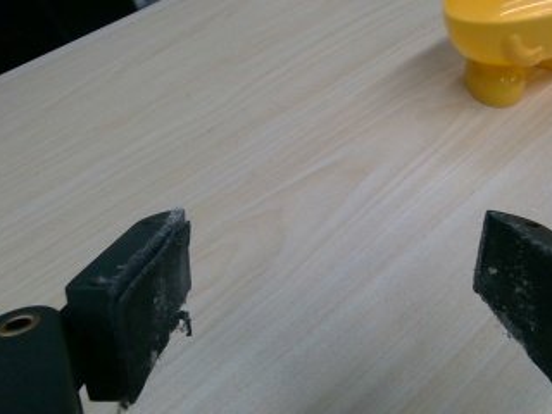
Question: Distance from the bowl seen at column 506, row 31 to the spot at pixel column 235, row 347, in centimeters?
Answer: 20.5

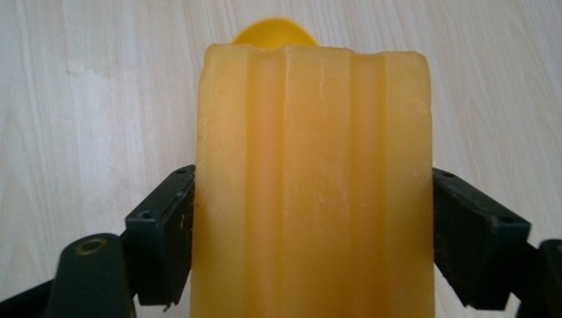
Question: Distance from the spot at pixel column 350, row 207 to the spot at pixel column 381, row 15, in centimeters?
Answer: 23.3

